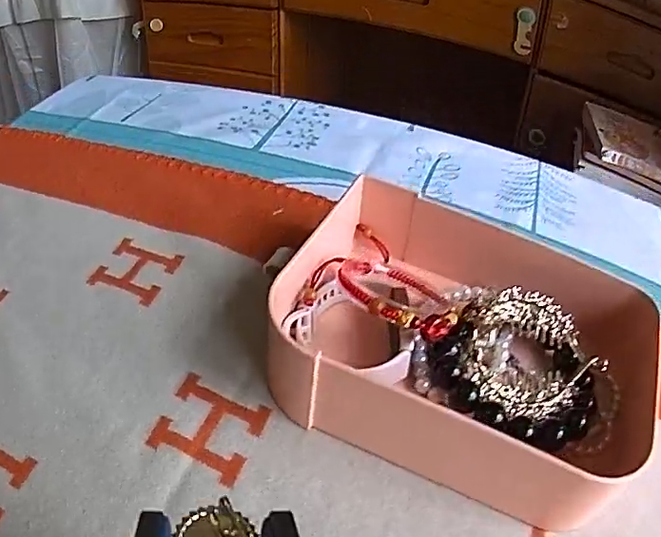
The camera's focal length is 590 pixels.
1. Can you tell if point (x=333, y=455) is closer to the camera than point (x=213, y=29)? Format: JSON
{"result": true}
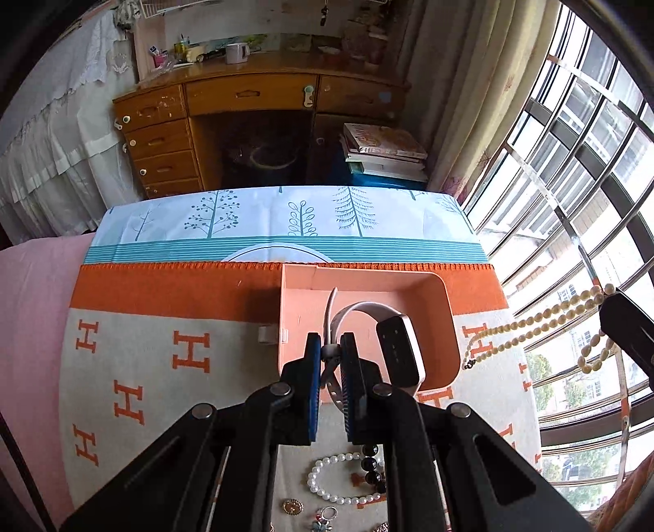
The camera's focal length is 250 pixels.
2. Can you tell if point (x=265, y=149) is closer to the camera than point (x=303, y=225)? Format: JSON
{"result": false}
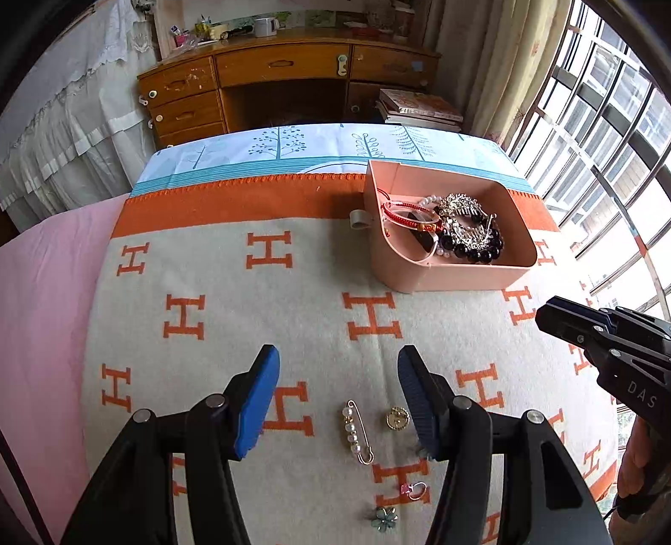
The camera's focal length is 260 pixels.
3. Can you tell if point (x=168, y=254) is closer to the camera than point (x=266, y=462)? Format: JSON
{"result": false}
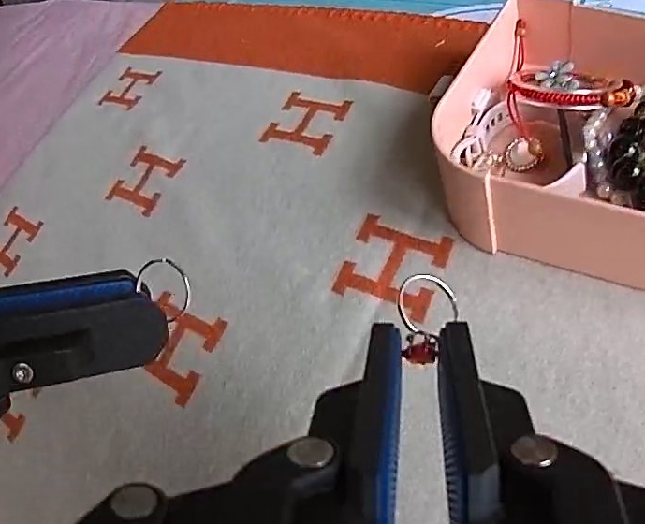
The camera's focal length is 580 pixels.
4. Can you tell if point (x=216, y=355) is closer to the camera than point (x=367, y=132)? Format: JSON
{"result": true}
